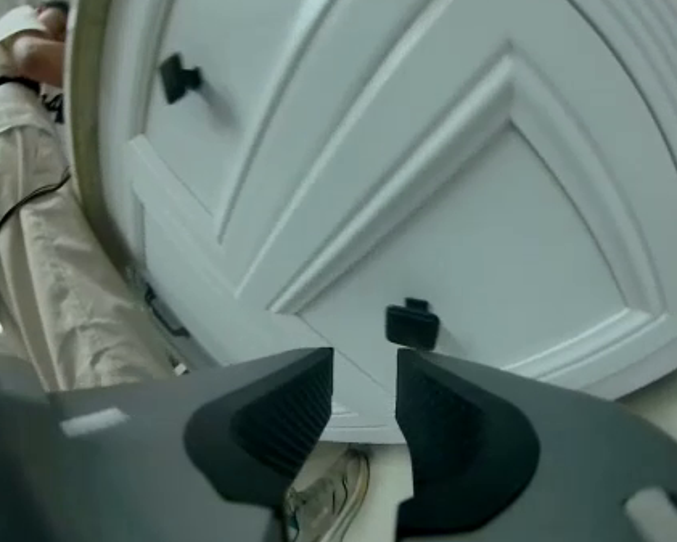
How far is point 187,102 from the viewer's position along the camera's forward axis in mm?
127

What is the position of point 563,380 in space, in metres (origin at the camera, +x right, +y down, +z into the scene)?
(0.127, 0.069, 0.104)

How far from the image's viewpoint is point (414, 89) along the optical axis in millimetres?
66

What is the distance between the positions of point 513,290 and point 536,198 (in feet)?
0.151

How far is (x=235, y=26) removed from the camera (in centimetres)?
8.4

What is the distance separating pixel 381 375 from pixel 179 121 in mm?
248

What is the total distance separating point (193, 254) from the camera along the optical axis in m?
0.230

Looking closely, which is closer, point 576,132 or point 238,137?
point 576,132

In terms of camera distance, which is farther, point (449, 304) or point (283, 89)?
point (449, 304)

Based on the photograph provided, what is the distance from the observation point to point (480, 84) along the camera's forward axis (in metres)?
0.055

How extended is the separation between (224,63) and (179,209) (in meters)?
0.141

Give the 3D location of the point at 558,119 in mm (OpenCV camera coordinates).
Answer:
(71, -46, 50)

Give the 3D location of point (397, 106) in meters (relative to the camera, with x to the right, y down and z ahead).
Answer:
(0.021, -0.058, 0.072)

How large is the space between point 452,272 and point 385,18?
0.360ft

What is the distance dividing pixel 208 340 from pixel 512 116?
44.1 cm

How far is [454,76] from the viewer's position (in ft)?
0.189

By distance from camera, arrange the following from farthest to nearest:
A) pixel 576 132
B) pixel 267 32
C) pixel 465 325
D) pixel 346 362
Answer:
pixel 346 362, pixel 465 325, pixel 267 32, pixel 576 132

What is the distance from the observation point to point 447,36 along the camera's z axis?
0.165ft

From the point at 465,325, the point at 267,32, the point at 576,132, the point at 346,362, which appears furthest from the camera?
the point at 346,362

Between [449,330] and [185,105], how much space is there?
0.223 meters

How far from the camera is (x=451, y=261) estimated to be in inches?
4.07

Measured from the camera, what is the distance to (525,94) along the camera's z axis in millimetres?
51
